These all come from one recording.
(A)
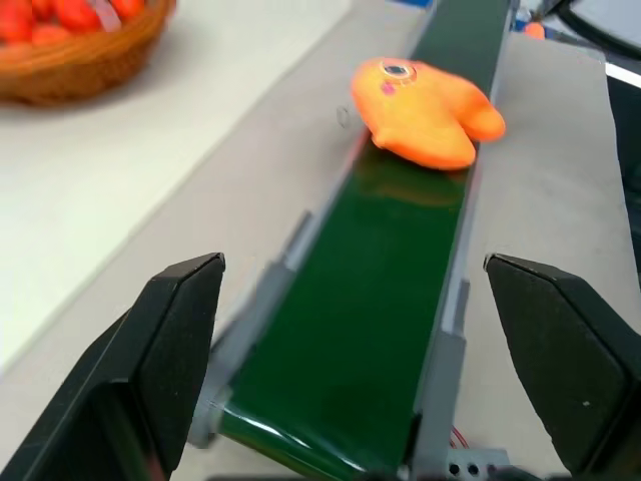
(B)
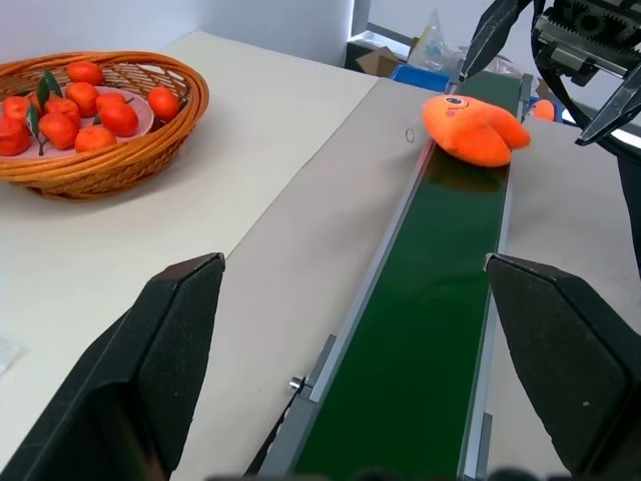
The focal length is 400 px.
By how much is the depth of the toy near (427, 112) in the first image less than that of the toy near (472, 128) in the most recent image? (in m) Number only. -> 0.104
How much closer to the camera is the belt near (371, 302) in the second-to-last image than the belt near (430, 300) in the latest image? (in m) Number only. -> 0.064
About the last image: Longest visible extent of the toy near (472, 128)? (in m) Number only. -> 0.098
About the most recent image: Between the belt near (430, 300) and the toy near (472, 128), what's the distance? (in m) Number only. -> 0.190
